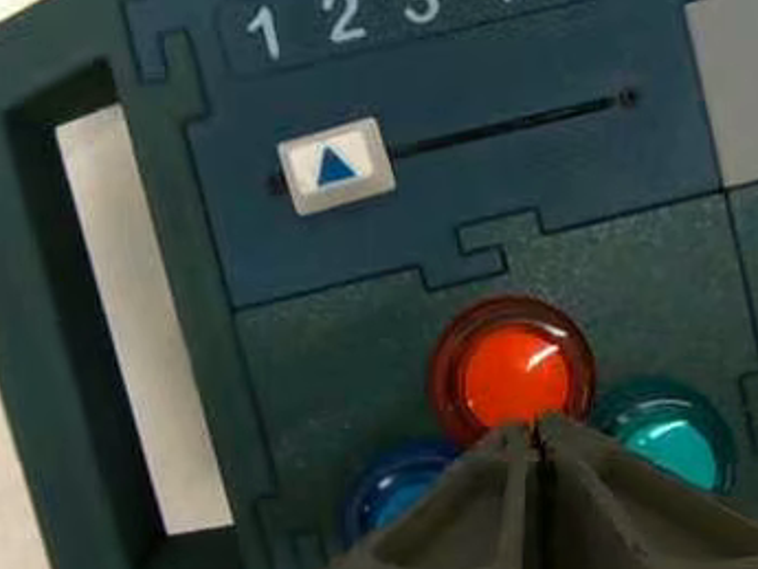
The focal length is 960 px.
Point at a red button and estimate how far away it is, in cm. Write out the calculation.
Position in the image: (515, 367)
Edge pixels: (430, 382), (587, 348)
Apparent size = √((587 - 430)² + (382 - 348)²) = 161 px
Actual size ≈ 3.1 cm
Distance from the camera = focal length × actual size / apparent size = 960 × 3.1 / 161 = 18.5 cm
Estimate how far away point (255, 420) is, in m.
0.18
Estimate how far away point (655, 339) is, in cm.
18.9
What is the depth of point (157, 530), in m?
0.20
